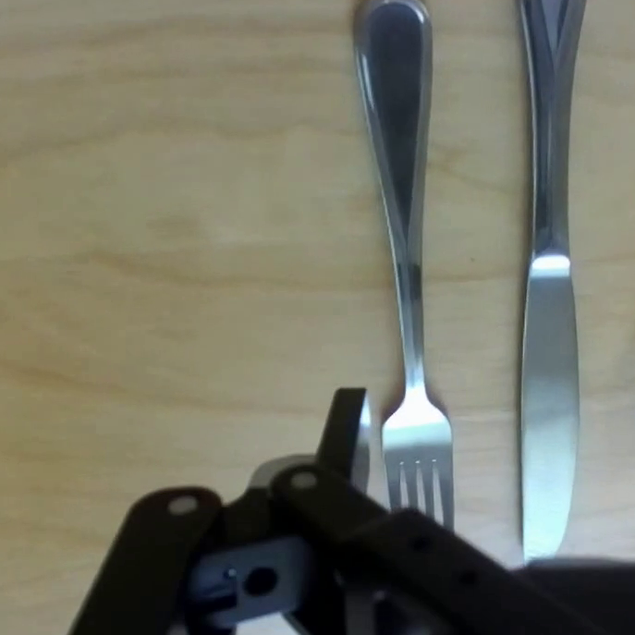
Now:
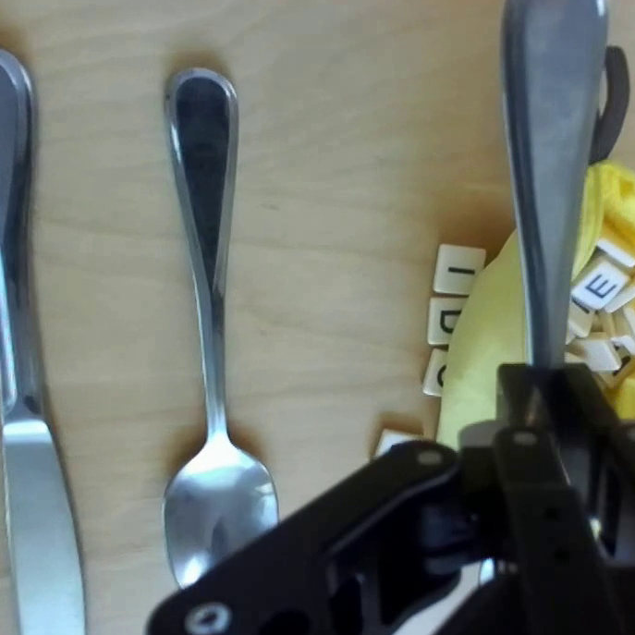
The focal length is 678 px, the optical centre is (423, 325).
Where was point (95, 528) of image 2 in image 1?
[589, 368]
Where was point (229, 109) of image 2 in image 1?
out of view
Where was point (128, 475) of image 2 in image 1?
[624, 316]
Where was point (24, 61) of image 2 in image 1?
out of view
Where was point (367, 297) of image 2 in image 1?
out of view
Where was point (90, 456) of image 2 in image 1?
[593, 295]
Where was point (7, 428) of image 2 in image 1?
[535, 264]
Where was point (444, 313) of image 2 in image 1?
out of view
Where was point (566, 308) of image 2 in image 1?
out of view
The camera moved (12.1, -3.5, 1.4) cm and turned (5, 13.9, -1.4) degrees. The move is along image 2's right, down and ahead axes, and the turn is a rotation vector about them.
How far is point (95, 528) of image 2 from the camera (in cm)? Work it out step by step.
Same point in image 1: (589, 368)
Lens distortion: small
Without the rotation = (589, 368) rotated by (-5, -13.9, 1.4) degrees = (420, 428)
Shift in x = 420 - 95 = 325 px
Pixels from centre = 420 - 423 = -3 px
Depth = (focal length × move right - pixels from centre × move ahead) / shift = (678 × 12.1 - (-3) × 1.4) / 325 = (8203.8 - (-4.2)) / 325 = 8208 / 325 = 25.3 cm
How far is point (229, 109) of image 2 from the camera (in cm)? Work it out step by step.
Same point in image 1: out of view, so can't triangulate
Depth ≈ 22.6 cm
